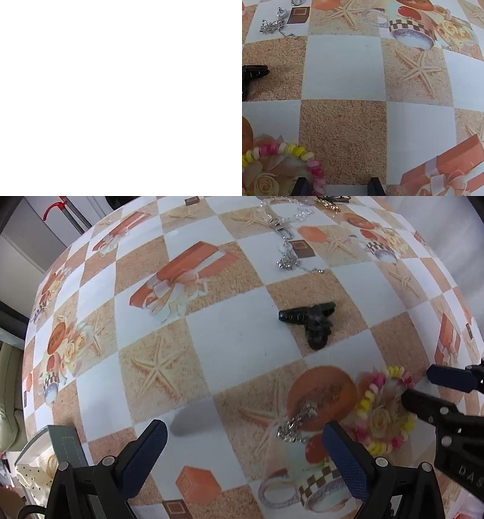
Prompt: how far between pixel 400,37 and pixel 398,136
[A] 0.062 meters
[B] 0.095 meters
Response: [B]

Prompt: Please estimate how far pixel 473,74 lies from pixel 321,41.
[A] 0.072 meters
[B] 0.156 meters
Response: [B]

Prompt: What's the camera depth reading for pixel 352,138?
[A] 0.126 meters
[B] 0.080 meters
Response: [A]

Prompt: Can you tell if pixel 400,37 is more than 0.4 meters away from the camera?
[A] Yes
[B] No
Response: [B]

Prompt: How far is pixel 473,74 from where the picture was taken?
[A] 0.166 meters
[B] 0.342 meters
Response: [A]

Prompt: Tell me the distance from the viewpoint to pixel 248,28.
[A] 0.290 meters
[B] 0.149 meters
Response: [B]

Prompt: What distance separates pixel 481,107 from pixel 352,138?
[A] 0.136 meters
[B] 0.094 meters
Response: [A]

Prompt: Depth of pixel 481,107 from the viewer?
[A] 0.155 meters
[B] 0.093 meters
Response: [A]

